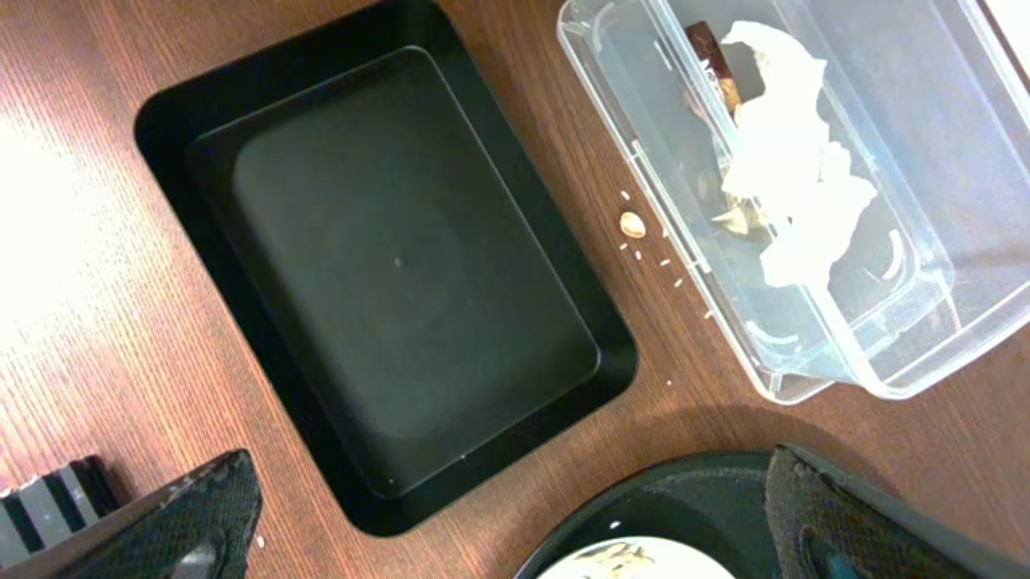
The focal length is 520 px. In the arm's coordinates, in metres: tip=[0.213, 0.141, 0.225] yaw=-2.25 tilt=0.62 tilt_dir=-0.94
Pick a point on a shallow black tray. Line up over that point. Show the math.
Shallow black tray: at (435, 328)
Going straight down, the gripper lands at: (444, 394)
Error right in the picture ≈ -0.007 m
Error up in the picture ≈ 0.041 m
Picture right, in the arm's axes = (cos(yaw), sin(yaw)) = (cos(-2.25), sin(-2.25)) = (-0.628, -0.778)
Picture up, in the arm's axes = (-sin(yaw), cos(yaw)) = (0.778, -0.628)
Move = error right × picture right + error up × picture up = -0.007 × (-0.628, -0.778) + 0.041 × (0.778, -0.628) = (0.036, -0.020) m
Target = tip + move = (0.213, 0.141) + (0.036, -0.020) = (0.249, 0.121) m
Distance to move = √(0.036² + (-0.020)²) = 0.041 m
Lined up already (within 0.02 m)? 0.041 ≥ 0.02, so no
